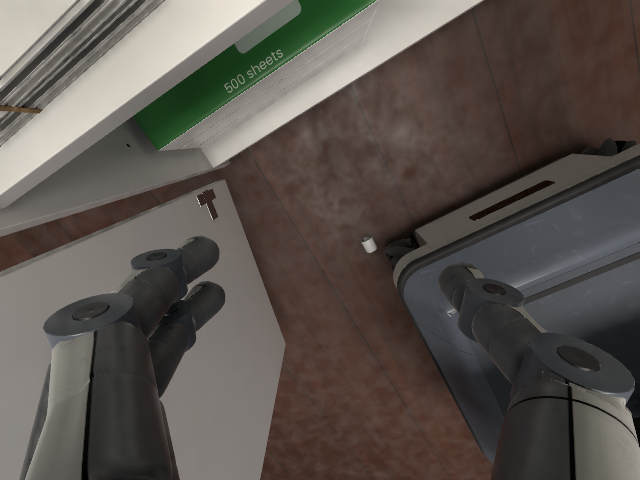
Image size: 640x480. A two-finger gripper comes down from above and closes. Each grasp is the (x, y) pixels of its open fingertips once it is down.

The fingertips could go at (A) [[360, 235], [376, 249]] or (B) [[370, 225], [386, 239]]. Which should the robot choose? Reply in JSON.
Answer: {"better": "A", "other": "misses"}

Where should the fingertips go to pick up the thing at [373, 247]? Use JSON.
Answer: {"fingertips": [[359, 247], [377, 238]]}

